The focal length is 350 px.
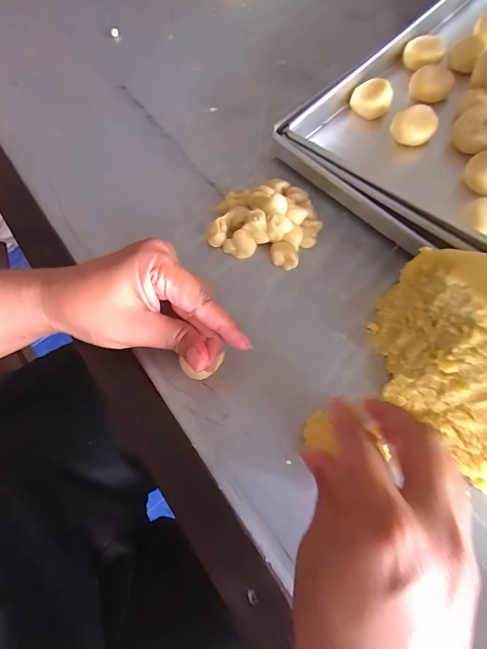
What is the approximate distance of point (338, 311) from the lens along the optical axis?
301 millimetres

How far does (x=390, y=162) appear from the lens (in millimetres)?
356

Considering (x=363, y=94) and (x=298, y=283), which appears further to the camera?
(x=363, y=94)

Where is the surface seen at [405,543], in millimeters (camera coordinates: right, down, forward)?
(66, 89, 142)

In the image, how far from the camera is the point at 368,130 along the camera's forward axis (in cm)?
37.7

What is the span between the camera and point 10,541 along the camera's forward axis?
0.276m

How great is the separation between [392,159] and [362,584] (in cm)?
36.2

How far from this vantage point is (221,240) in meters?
0.321

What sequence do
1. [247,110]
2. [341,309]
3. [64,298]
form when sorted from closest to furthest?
[64,298]
[341,309]
[247,110]

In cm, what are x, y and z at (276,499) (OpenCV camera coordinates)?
(2.3, 12.4, 24.9)

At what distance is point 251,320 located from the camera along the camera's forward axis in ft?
0.993

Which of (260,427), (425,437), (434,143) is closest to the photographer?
(425,437)

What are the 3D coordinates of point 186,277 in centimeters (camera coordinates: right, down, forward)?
(-3.8, -3.2, 23.6)

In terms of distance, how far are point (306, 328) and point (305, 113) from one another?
0.215m

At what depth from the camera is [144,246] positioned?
231 millimetres

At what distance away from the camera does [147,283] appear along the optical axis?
0.231 m

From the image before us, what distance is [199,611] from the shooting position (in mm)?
325

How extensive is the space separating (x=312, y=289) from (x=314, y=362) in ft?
0.219

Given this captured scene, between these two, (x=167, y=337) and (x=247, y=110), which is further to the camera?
(x=247, y=110)

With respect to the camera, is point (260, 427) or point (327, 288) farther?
point (327, 288)

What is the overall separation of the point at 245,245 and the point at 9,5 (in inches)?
21.73

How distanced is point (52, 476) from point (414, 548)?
1.073 ft

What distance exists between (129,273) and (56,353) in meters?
0.286
